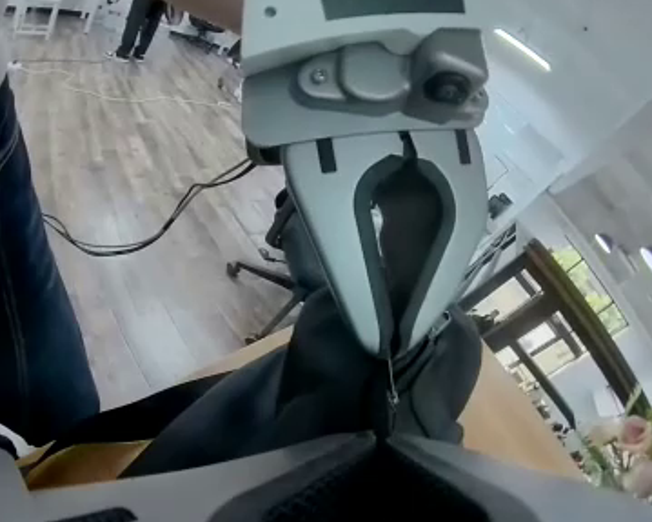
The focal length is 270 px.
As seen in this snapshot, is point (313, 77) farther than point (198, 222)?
No

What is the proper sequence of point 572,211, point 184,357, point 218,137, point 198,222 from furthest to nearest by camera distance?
point 572,211 → point 218,137 → point 198,222 → point 184,357

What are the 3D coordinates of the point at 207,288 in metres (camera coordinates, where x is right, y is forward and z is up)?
(-0.561, 1.287, -0.118)

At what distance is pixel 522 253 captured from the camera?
0.613m

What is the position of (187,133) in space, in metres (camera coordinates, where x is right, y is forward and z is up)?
(-1.176, 2.218, 1.078)

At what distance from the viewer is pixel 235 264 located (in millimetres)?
1382

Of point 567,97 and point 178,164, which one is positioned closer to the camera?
point 178,164

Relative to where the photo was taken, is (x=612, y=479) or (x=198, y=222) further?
(x=198, y=222)

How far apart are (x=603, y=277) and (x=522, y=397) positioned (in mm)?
5750

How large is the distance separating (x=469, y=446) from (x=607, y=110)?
494.1 cm

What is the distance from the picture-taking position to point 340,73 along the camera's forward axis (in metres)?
0.090

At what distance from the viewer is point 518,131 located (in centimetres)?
377.1

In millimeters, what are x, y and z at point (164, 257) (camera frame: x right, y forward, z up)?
(-781, 1285, 34)

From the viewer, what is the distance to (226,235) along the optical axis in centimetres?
160.3

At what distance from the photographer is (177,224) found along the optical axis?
1.471 metres

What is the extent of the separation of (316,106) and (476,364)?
17.8 centimetres

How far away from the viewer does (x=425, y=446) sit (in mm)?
85

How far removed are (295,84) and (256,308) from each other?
1.314m

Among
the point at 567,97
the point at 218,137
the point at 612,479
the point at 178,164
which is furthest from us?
the point at 567,97

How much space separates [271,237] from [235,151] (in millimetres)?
1713

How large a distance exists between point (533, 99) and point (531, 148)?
813 millimetres

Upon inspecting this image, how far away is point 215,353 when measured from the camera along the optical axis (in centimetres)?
107.1

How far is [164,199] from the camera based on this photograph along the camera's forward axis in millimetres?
1562
